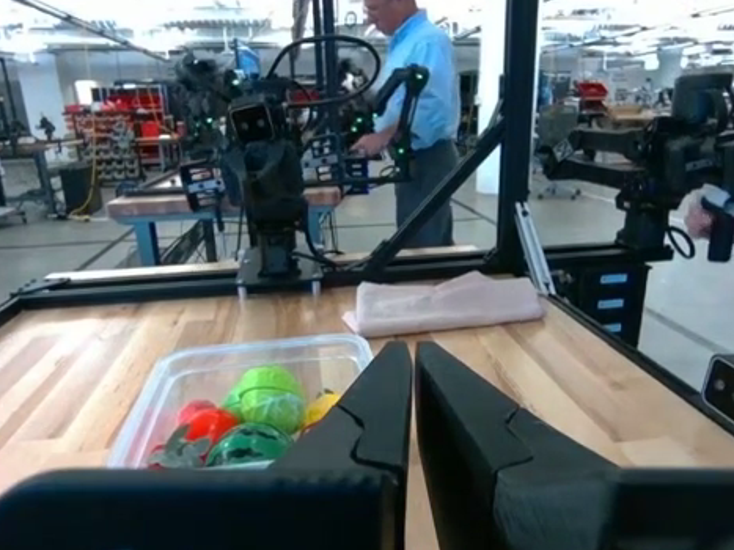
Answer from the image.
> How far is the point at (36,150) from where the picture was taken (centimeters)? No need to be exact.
Approximately 435 centimeters.
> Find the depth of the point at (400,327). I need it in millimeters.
Looks like 613 millimeters.
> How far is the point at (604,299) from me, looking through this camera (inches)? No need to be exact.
The depth is 34 inches.
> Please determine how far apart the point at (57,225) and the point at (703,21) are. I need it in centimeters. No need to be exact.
Straight line: 576 centimeters.
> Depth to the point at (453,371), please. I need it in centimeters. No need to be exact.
It's 9 centimeters away.
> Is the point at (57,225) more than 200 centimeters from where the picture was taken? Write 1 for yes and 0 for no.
1
